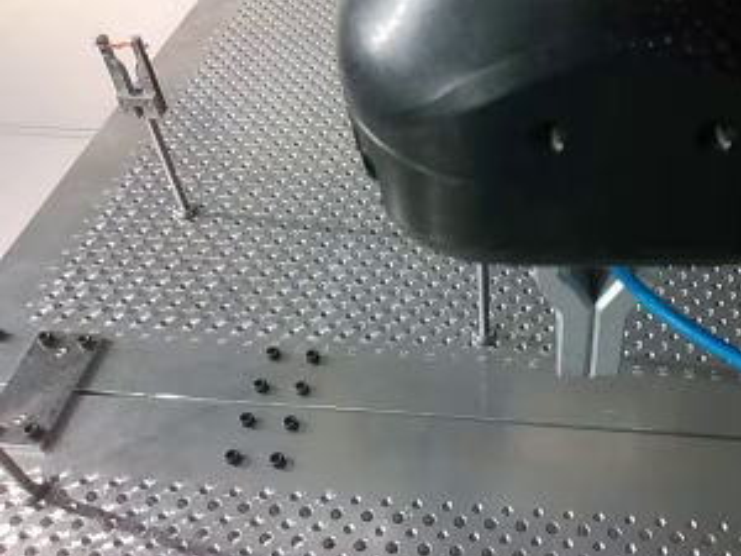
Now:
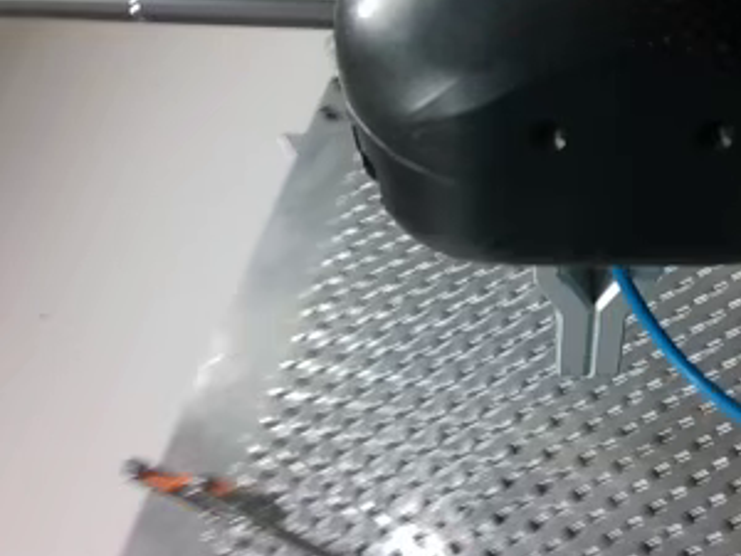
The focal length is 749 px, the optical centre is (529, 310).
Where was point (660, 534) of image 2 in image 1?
out of view
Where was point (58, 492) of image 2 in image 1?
out of view
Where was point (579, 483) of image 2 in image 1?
out of view
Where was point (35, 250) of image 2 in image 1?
out of view
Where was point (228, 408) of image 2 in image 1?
out of view
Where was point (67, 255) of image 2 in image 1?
out of view
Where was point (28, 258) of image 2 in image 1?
out of view
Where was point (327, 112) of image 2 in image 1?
out of view
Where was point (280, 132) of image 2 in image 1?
out of view
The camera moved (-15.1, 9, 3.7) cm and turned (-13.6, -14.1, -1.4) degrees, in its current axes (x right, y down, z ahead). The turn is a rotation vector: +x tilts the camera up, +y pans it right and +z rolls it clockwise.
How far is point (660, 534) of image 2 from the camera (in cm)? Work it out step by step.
Match in image 1: out of view, so can't triangulate
Depth by eye ≈ 38.6 cm
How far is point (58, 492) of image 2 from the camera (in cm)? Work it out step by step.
Match in image 1: out of view, so can't triangulate
Depth by eye ≈ 46.6 cm
